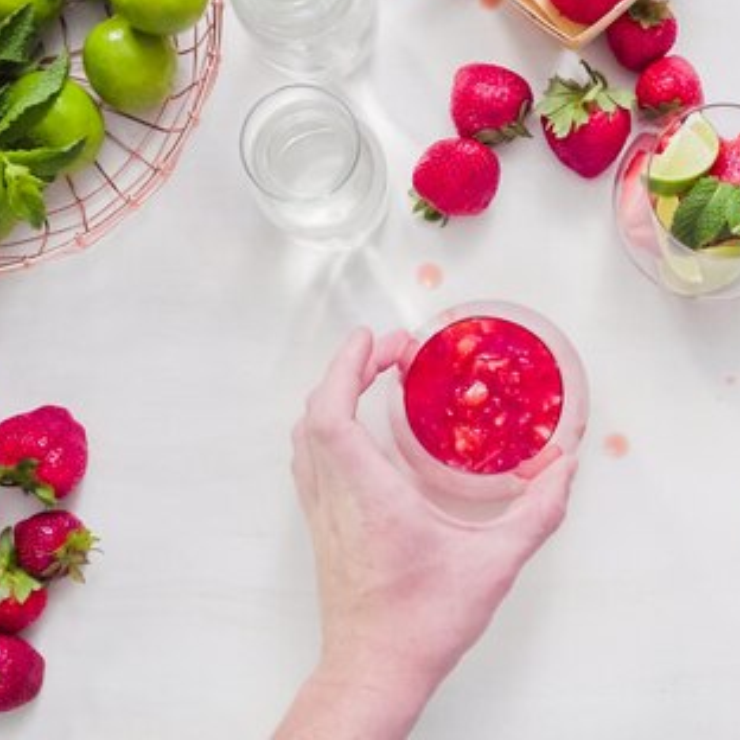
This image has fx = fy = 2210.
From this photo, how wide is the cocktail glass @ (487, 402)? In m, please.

Roughly 0.092 m.

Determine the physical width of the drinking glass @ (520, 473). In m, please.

0.087 m wide.

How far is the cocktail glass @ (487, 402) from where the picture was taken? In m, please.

Roughly 0.975 m from the viewpoint.

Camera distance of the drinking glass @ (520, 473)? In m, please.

It's 0.972 m away.

